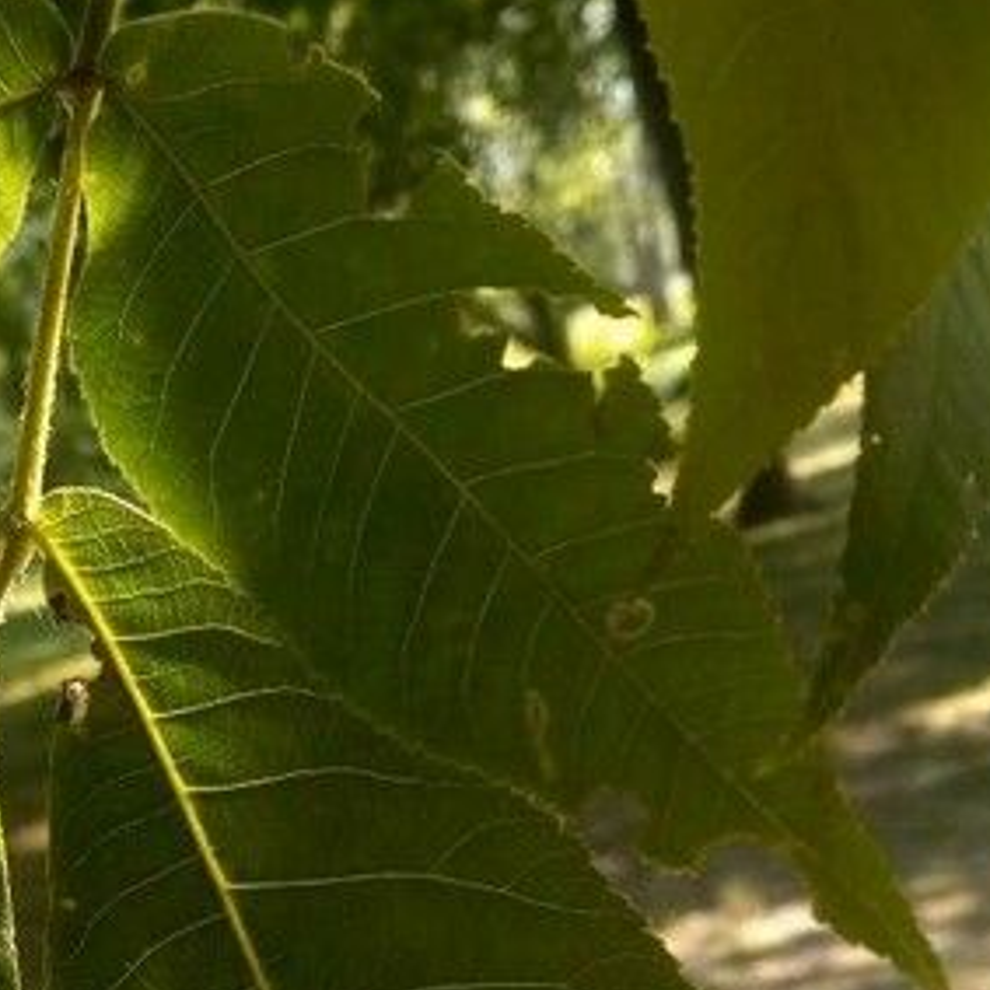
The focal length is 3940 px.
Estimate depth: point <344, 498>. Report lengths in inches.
~15.1 inches

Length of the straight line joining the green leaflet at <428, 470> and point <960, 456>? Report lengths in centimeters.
~5.3 centimeters

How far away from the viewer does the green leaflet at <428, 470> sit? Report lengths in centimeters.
~38.2 centimeters

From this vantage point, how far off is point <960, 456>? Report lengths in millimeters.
~388 millimeters

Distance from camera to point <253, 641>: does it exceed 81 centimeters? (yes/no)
No

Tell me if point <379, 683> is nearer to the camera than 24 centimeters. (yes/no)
No

